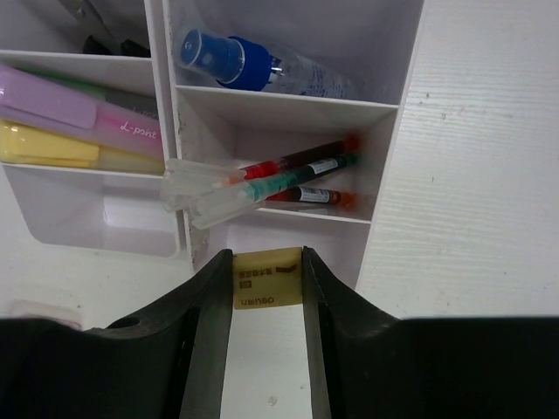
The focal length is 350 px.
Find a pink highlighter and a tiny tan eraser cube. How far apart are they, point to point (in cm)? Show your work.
Pink highlighter: pixel (36, 102), depth ≈ 15.6 cm
Tiny tan eraser cube: pixel (266, 277), depth ≈ 13.8 cm
Offset across the image ≈ 13.1 cm
Depth offset = 15.6 - 13.8 = 1.8 cm
Total distance = sqrt(offset across the image^2 + depth offset^2) = sqrt(13.1^2 + 1.8^2) = 13.2 cm
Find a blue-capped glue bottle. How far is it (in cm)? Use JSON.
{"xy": [241, 65], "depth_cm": 14.5}
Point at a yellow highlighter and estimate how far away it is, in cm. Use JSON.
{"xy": [26, 144], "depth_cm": 17.1}
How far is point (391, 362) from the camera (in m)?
0.036
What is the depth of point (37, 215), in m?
0.204
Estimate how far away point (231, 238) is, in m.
0.263
